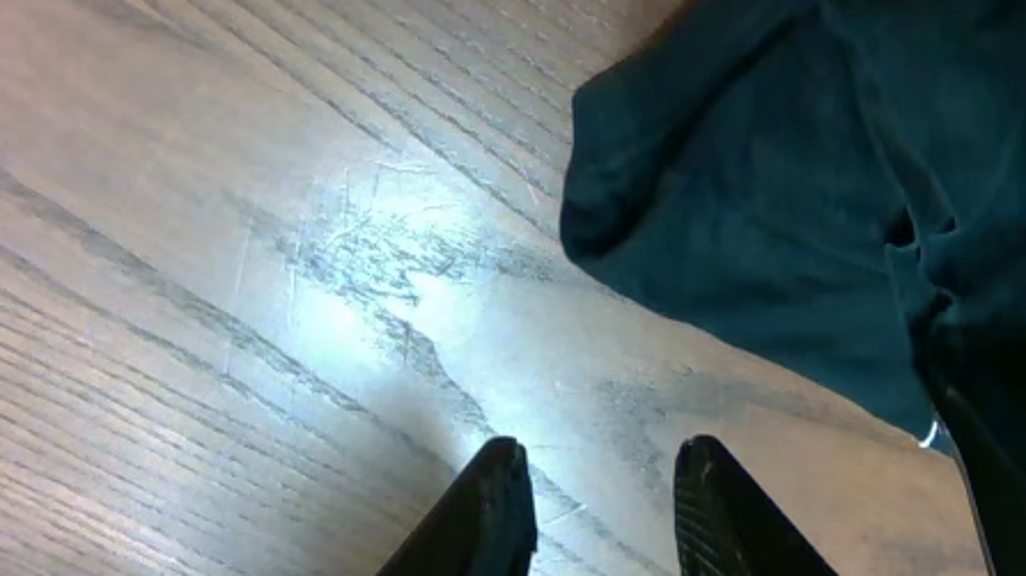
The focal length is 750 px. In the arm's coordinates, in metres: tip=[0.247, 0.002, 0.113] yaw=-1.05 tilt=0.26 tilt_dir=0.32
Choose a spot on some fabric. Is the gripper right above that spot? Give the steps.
Fabric: at (974, 109)
Where the gripper would land: (579, 244)
Error right in the picture ≈ 0.107 m
Error up in the picture ≈ 0.040 m
Picture right, in the arm's axes = (cos(yaw), sin(yaw)) = (cos(-1.05), sin(-1.05)) = (0.498, -0.867)
Picture up, in the arm's axes = (-sin(yaw), cos(yaw)) = (0.867, 0.498)
Move = error right · picture right + error up · picture up = 0.107 · (0.498, -0.867) + 0.040 · (0.867, 0.498) = (0.088, -0.073) m
Target = tip + move = (0.247, 0.002) + (0.088, -0.073) = (0.335, -0.071) m
Distance to move = √(0.088² + (-0.073)²) = 0.114 m
Lined up (within 0.02 m)? 0.114 ≥ 0.02, so no
